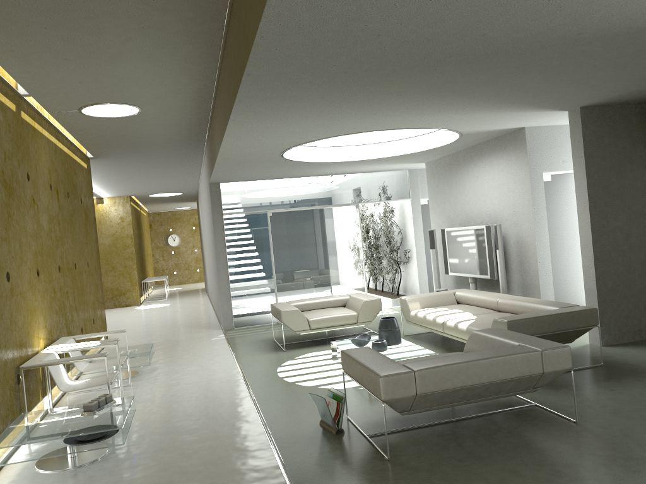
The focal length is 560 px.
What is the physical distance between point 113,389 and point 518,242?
5509mm

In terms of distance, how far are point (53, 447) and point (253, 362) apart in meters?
3.32

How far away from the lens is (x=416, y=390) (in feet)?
12.4

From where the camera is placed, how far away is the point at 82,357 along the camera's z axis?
196 inches

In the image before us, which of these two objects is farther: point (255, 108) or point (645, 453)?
point (255, 108)

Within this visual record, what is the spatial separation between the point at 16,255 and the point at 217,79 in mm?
2618

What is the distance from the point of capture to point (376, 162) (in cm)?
949

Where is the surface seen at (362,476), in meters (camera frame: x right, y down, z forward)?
(0.25, 1.49, 3.55)

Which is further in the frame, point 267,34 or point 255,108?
point 255,108

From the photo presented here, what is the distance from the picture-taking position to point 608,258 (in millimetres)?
6313

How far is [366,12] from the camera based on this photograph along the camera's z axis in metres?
2.98

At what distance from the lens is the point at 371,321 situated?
8.03 metres

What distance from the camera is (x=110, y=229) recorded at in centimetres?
1655

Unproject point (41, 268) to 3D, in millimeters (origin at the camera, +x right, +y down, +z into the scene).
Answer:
(-3020, 281, 6012)

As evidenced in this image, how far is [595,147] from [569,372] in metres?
2.59

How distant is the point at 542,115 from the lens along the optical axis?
6.53 metres

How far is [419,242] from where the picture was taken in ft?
36.7

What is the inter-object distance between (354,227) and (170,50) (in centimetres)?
635

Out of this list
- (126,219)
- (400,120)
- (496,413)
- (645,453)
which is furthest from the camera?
(126,219)

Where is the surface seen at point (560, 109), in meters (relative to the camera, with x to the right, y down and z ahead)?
(2.68, -1.49, 6.32)

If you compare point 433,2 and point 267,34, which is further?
point 267,34

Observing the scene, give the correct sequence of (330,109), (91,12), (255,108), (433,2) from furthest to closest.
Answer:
(330,109)
(255,108)
(91,12)
(433,2)

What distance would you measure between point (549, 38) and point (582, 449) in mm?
2703
